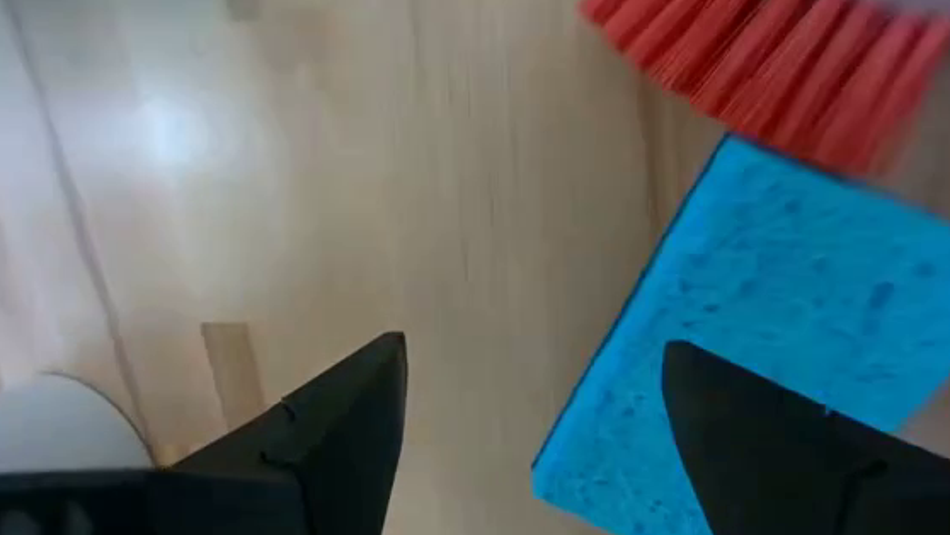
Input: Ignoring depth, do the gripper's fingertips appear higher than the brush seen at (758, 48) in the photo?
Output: no
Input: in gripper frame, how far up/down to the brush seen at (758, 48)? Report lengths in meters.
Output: up: 0.059 m
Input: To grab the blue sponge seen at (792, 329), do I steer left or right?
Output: right
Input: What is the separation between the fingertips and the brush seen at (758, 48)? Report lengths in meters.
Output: 0.073 m
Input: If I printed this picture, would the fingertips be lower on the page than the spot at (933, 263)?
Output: yes
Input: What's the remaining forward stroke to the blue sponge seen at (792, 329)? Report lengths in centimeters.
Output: 1.0 cm
